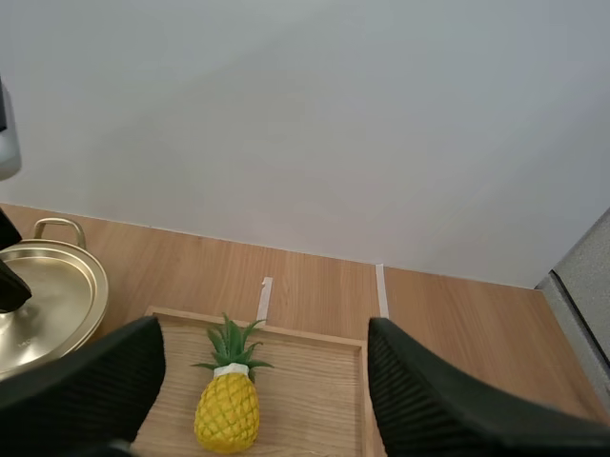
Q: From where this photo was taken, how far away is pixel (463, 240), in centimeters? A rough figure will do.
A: Close to 52cm.
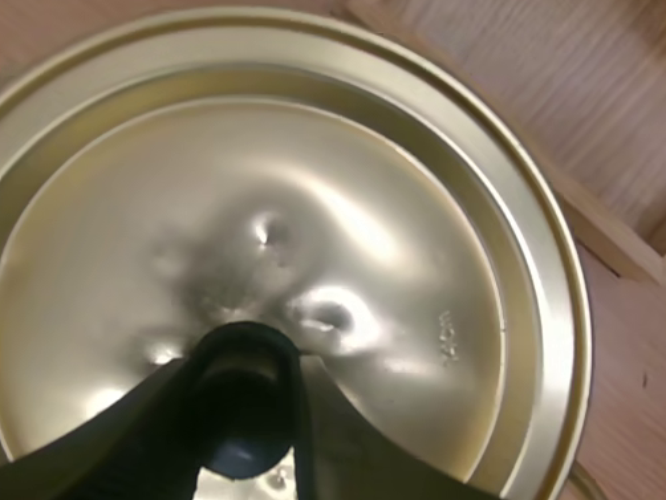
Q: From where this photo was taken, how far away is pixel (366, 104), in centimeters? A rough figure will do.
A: Close to 13cm.
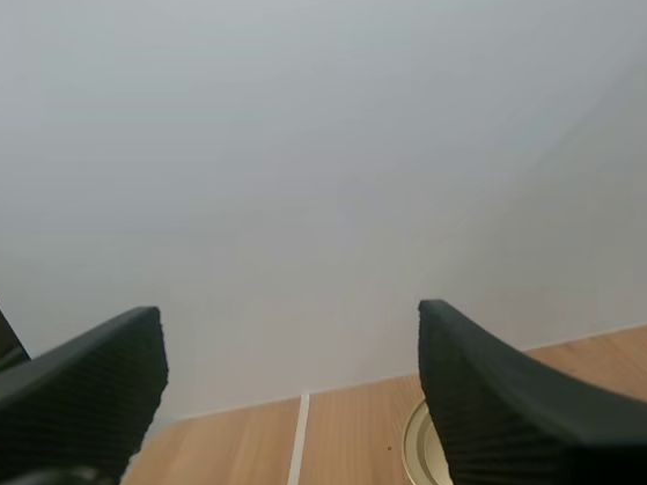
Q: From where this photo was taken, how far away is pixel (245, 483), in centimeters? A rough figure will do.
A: Close to 49cm.
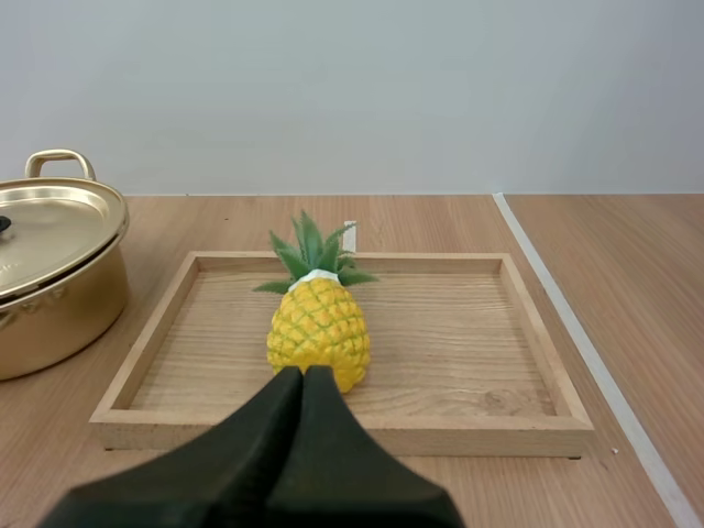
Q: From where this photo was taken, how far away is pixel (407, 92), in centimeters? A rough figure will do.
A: Close to 41cm.
